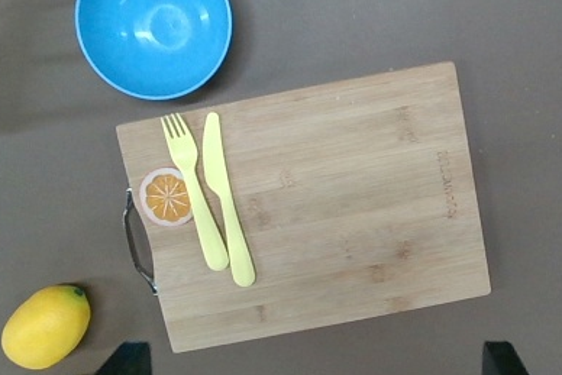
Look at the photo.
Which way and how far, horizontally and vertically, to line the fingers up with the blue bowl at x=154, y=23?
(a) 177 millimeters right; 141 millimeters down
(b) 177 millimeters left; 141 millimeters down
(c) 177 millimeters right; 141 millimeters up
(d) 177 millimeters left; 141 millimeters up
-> (d)
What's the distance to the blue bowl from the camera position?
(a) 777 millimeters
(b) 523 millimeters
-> (b)
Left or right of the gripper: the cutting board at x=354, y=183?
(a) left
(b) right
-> (b)
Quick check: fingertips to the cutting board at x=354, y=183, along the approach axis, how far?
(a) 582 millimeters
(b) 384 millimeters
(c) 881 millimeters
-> (b)
